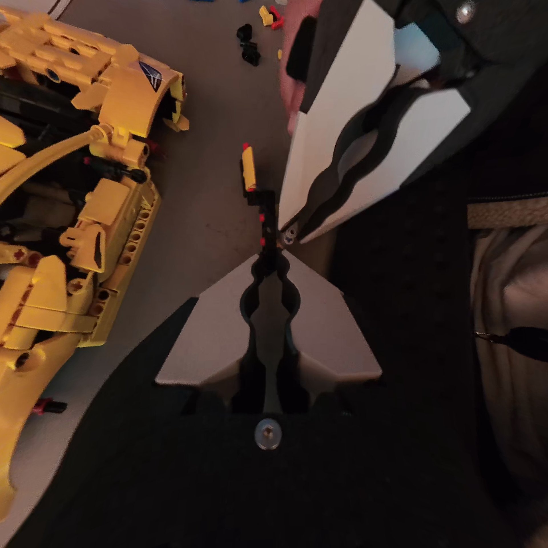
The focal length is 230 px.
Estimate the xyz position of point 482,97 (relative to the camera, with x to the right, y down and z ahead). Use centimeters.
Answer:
(9.2, -7.8, 10.1)

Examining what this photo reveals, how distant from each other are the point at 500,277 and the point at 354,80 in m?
0.237

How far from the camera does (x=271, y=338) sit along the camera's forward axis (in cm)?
15.5

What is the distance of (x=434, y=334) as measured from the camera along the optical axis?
0.497 ft

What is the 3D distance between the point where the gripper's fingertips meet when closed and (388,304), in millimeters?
84

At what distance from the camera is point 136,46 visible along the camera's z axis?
0.191 meters

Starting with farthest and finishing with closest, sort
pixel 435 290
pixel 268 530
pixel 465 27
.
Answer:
pixel 435 290
pixel 465 27
pixel 268 530

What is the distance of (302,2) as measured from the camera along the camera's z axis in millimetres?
111

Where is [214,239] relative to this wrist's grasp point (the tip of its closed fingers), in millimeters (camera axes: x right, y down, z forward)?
(-43, -10, 12)

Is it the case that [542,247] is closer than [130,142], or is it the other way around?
[130,142]

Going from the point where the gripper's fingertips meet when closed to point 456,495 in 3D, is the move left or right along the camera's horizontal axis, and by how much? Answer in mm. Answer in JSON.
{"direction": "right", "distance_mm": 33}

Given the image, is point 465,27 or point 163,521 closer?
point 163,521

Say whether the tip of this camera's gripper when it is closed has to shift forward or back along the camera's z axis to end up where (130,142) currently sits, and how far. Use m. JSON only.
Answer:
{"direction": "back", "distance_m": 0.030}

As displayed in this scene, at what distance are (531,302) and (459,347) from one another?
10.4cm

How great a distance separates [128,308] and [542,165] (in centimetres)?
33.2

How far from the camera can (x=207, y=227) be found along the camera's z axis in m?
0.166

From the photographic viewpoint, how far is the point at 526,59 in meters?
0.094

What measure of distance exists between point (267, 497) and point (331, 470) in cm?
1.3

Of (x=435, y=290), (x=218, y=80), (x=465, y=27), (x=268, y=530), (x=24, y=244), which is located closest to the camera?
(x=268, y=530)

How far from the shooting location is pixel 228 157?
183 millimetres

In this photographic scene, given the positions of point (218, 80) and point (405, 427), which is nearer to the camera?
point (405, 427)

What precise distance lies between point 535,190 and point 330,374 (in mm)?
257

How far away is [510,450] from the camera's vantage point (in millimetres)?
185

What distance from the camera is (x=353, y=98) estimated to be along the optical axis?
10.1 cm

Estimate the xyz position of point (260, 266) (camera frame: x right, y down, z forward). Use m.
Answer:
(-0.007, -0.004, 0.121)

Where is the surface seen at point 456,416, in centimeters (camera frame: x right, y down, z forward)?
(11.0, 8.6, 13.9)

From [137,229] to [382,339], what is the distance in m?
0.151
